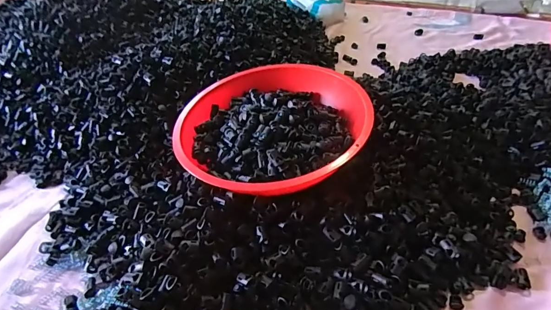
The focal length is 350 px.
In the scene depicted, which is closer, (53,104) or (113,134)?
(113,134)

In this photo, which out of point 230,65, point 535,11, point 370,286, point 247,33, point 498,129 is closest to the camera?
point 370,286

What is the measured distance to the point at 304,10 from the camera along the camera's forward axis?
897 mm

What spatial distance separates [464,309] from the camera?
34.7cm

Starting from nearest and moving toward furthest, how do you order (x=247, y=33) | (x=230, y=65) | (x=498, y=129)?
(x=498, y=129) < (x=230, y=65) < (x=247, y=33)

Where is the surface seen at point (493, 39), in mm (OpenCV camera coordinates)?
(506, -267, 812)

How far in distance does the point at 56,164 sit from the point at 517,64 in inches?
32.16

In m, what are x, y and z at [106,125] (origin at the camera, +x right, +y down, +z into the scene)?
(-0.253, -0.043, 0.520)

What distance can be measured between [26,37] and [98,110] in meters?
0.28

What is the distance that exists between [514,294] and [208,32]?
580mm

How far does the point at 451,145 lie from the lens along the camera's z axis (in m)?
0.47

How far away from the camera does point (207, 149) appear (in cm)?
45.4

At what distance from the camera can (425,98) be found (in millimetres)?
502

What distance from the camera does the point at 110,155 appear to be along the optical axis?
49.2cm

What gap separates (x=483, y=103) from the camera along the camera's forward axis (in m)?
0.52

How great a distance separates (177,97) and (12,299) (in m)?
0.33

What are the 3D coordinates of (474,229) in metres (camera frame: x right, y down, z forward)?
(0.231, 0.086, 0.407)

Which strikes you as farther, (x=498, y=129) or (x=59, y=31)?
(x=59, y=31)

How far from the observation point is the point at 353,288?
347mm

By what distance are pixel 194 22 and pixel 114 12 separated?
17.5 cm

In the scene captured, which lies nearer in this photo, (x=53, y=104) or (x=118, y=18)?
(x=53, y=104)

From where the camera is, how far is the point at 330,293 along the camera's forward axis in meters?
0.34

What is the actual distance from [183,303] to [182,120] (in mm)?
239
